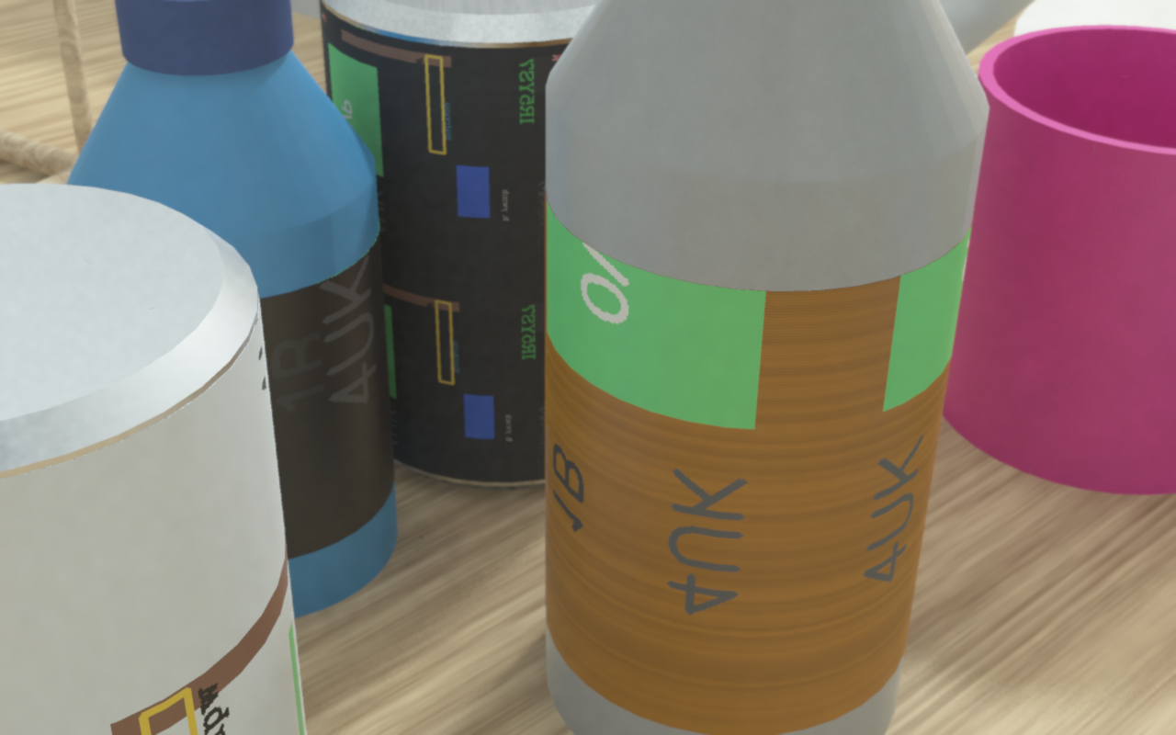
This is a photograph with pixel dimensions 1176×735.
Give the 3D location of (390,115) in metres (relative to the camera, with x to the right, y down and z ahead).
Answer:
(-0.039, -0.049, 0.309)

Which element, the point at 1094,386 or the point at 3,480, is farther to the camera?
the point at 1094,386

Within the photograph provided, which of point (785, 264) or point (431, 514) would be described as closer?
point (785, 264)

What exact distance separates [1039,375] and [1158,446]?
3.0 cm

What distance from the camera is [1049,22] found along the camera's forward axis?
1.902 feet

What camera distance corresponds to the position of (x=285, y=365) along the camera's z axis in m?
0.286

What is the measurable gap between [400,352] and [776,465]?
4.78 inches

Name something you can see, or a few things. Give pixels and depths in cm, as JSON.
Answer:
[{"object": "mug", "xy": [1074, 262], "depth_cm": 33.3}]

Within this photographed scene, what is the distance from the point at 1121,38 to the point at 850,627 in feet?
0.616

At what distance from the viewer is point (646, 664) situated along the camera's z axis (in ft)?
0.872

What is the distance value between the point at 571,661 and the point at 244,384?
0.102m

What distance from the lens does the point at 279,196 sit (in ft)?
0.898

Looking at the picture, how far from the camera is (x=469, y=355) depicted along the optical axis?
331mm

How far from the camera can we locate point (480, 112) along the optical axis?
30.2 cm

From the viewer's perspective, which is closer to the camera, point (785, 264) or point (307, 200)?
point (785, 264)

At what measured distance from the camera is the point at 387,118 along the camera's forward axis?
310mm

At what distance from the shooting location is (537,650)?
309mm

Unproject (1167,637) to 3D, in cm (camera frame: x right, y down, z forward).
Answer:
(11.6, 5.4, 31.5)
